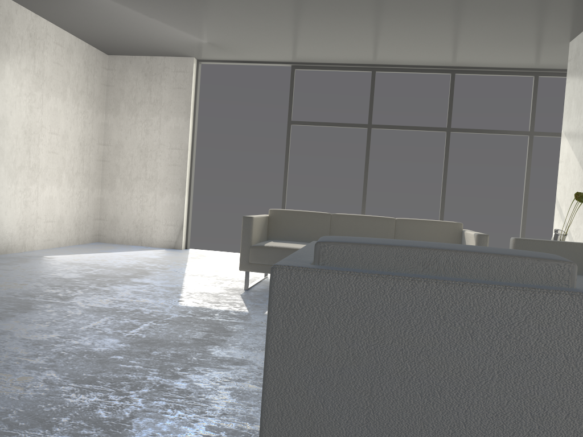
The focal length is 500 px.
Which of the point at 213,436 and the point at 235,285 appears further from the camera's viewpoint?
the point at 235,285

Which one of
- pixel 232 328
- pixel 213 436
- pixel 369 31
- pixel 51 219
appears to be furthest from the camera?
pixel 51 219

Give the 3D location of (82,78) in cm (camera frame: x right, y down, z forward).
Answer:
(-255, -172, 618)

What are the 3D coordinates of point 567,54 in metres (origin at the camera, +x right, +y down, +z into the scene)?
(2.94, -1.75, 5.37)

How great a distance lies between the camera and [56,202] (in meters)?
5.84

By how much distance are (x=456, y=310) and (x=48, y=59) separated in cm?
572

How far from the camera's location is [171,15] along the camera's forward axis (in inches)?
198

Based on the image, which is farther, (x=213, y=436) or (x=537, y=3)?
(x=537, y=3)

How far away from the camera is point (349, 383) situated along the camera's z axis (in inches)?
43.3

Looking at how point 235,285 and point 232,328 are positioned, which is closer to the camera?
point 232,328

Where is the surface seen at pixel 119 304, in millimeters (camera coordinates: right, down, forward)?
(-1097, 551, 3225)

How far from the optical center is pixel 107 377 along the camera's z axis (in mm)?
1971

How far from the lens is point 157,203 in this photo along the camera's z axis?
6.64m

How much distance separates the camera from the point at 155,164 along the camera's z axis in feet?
21.8

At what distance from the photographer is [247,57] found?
6.36 m

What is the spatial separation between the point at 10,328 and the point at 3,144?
3.07 meters

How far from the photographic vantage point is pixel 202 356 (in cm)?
231

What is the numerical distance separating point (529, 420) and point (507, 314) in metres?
0.22

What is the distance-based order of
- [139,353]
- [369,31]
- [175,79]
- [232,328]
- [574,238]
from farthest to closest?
[175,79]
[369,31]
[574,238]
[232,328]
[139,353]

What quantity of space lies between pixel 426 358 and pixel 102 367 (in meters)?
1.50

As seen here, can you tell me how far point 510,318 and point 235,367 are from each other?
1.41 meters

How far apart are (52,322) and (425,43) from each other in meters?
4.48

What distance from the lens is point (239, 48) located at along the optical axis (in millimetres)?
5974
